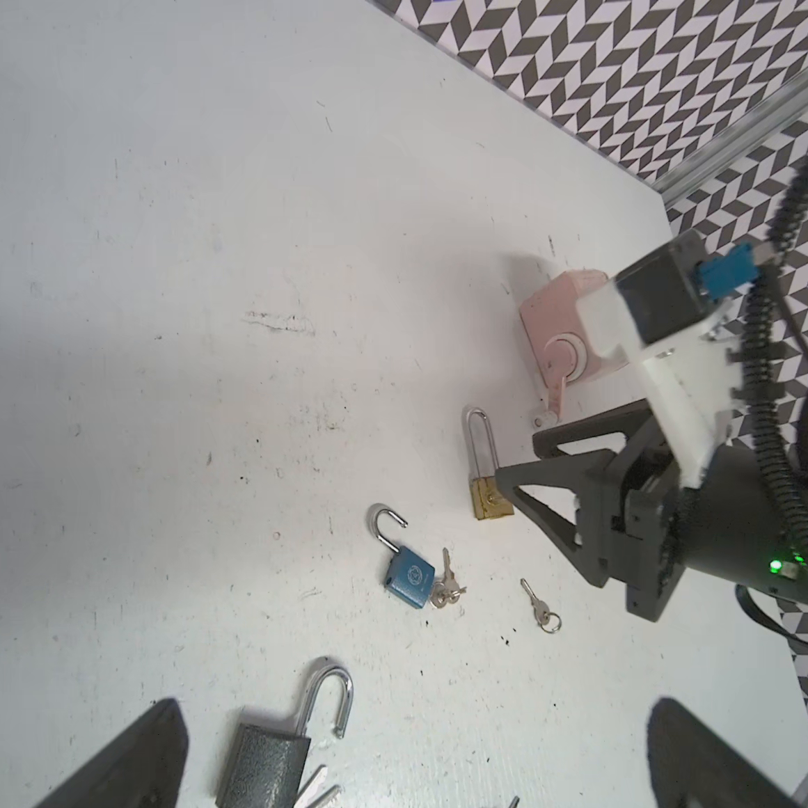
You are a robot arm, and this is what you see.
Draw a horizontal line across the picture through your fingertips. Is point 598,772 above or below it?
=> Below
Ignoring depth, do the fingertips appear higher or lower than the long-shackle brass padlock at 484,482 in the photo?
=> Lower
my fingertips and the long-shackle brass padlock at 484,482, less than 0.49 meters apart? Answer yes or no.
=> Yes
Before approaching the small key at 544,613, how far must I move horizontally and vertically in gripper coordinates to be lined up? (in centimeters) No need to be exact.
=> Right 10 centimeters / down 15 centimeters
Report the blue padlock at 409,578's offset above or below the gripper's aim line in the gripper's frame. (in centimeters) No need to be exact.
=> Down 8 centimeters
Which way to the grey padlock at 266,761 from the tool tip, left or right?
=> Left
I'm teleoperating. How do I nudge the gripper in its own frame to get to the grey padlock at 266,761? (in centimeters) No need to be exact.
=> Left 6 centimeters / down 11 centimeters / forward 6 centimeters
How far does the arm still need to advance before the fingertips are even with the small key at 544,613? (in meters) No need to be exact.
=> 0.18 meters
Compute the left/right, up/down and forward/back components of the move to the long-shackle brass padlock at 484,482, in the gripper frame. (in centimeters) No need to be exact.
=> Right 5 centimeters / down 6 centimeters / forward 21 centimeters
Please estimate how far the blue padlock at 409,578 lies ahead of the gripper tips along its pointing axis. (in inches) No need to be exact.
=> 6 inches
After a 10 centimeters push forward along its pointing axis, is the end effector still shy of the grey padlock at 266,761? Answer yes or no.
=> No
